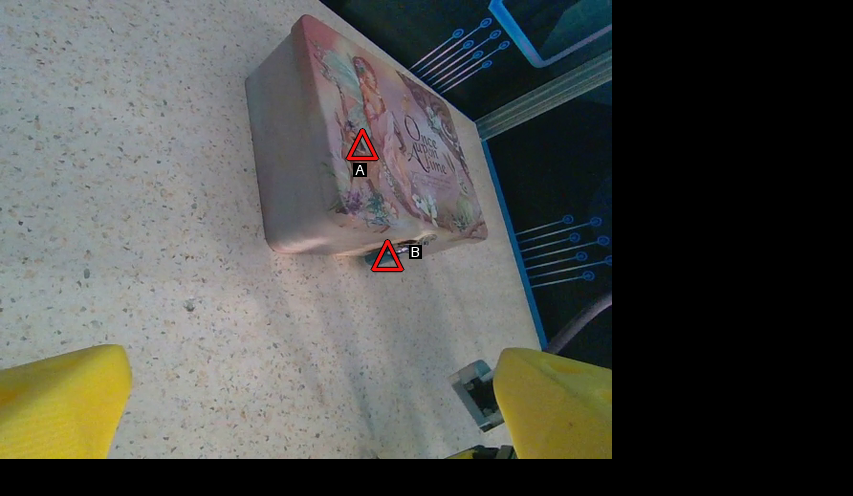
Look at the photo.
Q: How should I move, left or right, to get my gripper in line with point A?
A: right
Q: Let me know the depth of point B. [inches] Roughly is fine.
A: about 14 inches
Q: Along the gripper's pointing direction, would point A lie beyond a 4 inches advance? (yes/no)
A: yes
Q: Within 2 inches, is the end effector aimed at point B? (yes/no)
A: no
